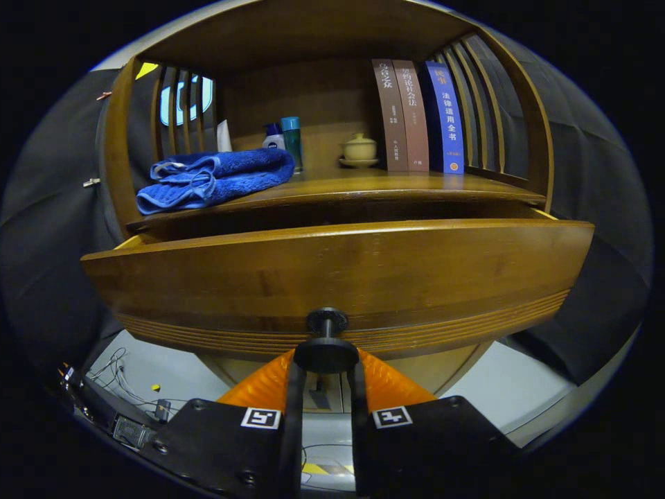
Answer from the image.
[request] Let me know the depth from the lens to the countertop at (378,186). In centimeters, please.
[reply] 22.0 cm
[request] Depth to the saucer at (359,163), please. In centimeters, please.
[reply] 41.0 cm
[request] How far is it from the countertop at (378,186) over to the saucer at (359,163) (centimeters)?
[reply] 22.4 cm
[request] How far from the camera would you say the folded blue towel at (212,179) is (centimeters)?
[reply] 18.2 cm
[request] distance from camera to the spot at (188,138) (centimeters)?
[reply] 32.1 cm
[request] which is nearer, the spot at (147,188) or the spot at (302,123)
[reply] the spot at (147,188)
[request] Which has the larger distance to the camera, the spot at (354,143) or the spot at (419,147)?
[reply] the spot at (354,143)
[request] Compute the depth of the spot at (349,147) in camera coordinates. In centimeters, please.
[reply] 39.7 cm
